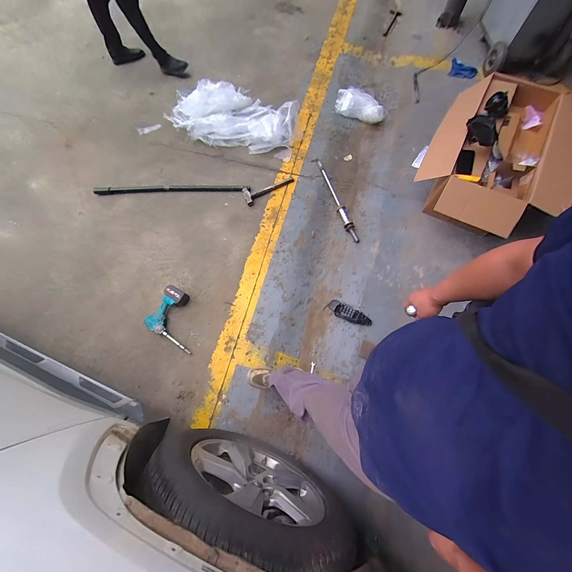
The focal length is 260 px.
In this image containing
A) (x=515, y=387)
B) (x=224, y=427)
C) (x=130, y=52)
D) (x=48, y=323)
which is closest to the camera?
(x=515, y=387)

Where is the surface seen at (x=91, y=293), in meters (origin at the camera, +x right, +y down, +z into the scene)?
(-1.113, 0.045, 1.483)

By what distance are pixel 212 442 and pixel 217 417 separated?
0.250m

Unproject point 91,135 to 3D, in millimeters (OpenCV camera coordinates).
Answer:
(-1298, -1008, 1733)

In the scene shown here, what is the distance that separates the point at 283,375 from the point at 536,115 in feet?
6.938

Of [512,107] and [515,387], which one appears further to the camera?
[512,107]

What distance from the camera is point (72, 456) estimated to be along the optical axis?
577mm

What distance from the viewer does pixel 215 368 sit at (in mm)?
1352

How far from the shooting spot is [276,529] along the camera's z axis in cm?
64.5

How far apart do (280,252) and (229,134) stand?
2.995ft

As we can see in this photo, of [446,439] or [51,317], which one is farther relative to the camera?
[51,317]

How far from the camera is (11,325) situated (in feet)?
4.623

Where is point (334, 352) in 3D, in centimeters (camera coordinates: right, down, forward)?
(25.4, 35.0, 135.9)

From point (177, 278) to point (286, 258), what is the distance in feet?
2.100

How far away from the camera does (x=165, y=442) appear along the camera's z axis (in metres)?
0.848

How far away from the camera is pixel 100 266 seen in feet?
4.964

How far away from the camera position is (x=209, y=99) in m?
1.682

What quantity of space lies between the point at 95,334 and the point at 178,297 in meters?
0.507

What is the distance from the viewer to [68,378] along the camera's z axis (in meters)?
1.101

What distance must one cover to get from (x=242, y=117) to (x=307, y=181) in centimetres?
63.0

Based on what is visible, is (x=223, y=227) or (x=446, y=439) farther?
(x=223, y=227)

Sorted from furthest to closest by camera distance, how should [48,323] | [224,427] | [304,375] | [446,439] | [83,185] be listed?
[83,185] > [48,323] > [224,427] > [304,375] > [446,439]

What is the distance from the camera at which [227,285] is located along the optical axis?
1.513 meters
